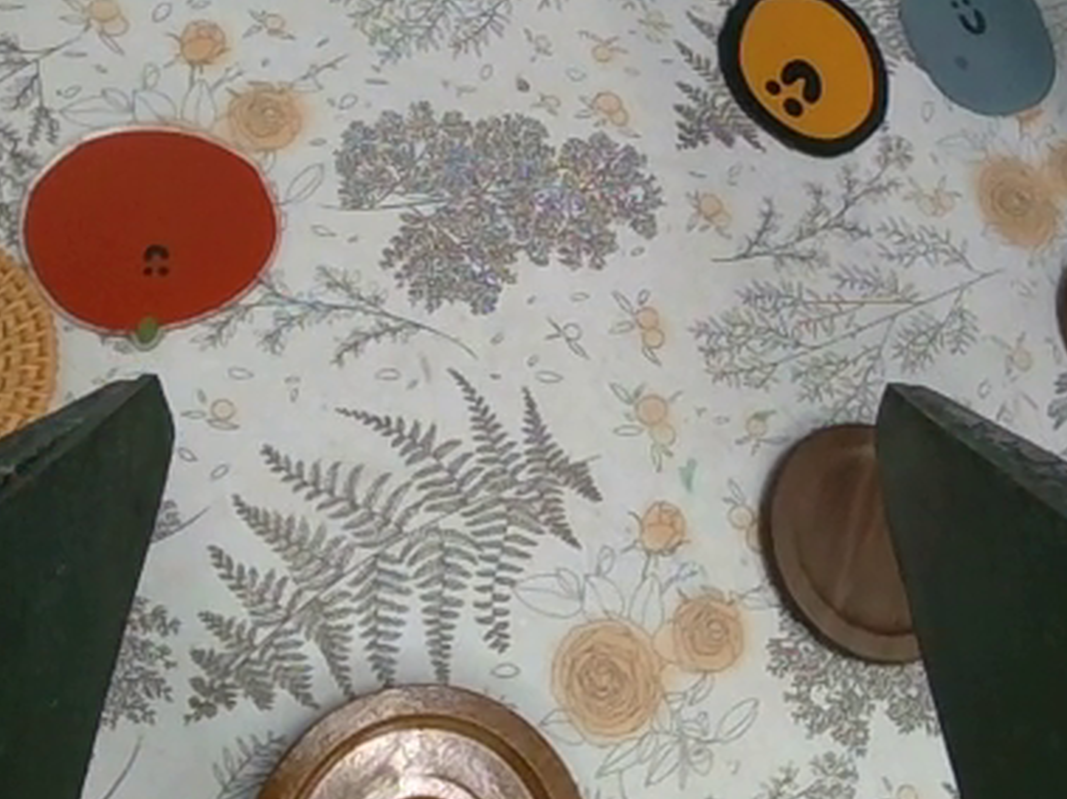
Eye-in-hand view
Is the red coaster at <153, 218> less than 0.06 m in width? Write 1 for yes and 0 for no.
0
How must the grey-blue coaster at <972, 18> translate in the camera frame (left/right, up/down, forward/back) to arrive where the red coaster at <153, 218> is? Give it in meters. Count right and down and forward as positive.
(-0.347, 0.102, -0.154)
